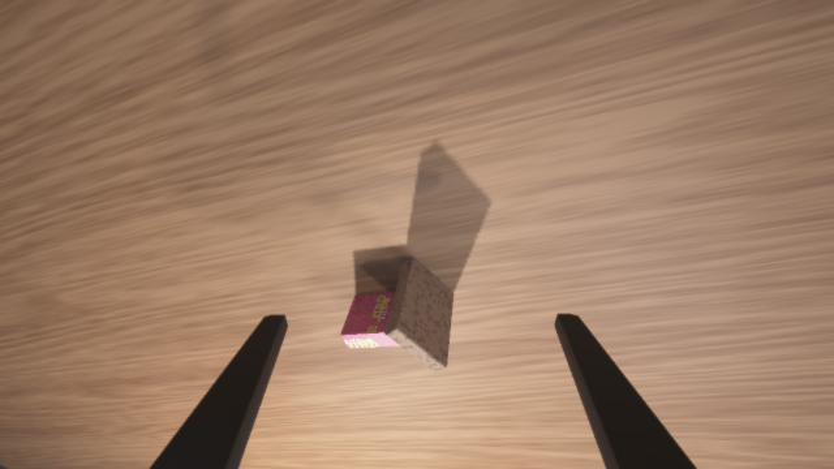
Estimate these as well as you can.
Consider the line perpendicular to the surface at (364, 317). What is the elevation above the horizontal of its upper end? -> 0 degrees
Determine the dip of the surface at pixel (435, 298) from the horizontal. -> 90 degrees
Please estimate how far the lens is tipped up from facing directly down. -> 38 degrees
